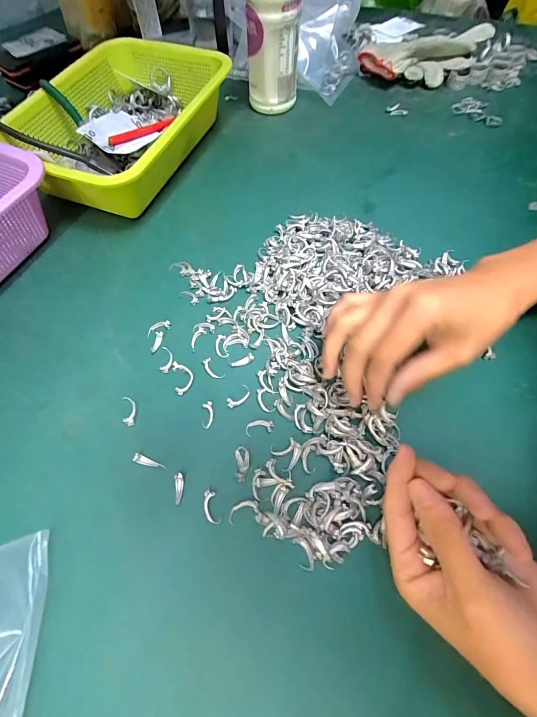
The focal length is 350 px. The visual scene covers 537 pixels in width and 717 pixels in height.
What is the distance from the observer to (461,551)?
0.616ft

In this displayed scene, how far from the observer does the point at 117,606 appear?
233mm

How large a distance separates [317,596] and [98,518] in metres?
0.156

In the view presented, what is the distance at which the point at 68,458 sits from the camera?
268 mm

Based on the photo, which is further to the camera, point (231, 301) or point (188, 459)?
point (231, 301)

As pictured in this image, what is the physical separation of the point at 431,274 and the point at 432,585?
0.252 m

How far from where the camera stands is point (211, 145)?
442mm

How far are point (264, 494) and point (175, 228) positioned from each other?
0.947ft

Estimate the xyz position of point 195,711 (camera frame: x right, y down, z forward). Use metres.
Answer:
(-0.044, 0.204, 0.220)

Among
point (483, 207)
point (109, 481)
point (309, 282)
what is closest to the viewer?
point (109, 481)

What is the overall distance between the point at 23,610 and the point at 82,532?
4.8cm

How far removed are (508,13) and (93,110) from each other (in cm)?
152.7

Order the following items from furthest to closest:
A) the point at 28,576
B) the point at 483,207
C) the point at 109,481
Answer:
1. the point at 483,207
2. the point at 109,481
3. the point at 28,576

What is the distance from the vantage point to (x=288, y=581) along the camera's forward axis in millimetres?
242

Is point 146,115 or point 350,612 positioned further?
point 146,115

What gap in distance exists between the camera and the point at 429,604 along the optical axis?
199 millimetres

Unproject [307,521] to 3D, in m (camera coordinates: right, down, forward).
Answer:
(0.025, 0.108, 0.249)

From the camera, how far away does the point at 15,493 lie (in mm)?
258

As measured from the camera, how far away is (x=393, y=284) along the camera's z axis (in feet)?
1.079

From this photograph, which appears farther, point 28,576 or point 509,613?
point 28,576

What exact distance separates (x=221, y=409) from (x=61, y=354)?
0.161m

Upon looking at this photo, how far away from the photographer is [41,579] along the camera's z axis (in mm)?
220

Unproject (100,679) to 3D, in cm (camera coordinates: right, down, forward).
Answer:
(-10.2, 19.0, 22.0)
